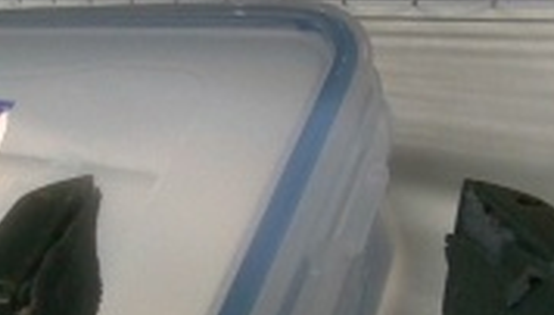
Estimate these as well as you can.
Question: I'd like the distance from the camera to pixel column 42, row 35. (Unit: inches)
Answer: Maybe 7.1 in.

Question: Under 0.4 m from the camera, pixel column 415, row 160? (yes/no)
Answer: Yes.

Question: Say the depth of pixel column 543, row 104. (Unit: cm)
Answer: I'd estimate 19.3 cm.

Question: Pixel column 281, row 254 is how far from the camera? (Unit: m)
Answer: Close to 0.094 m.

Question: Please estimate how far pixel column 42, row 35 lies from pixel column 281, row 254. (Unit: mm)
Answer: Estimated: 119 mm.

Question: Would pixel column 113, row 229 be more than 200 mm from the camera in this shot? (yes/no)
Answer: No.

